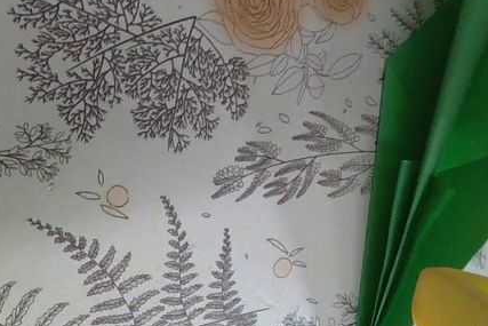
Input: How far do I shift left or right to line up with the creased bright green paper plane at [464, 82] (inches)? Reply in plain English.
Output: With respect to the gripper tips, the lateral displacement of the creased bright green paper plane at [464, 82] is 4.8 in to the right.
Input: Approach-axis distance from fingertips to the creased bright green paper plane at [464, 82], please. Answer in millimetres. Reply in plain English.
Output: The creased bright green paper plane at [464, 82] lies ahead of the gripper tips, along the gripper axis, by 115 mm.
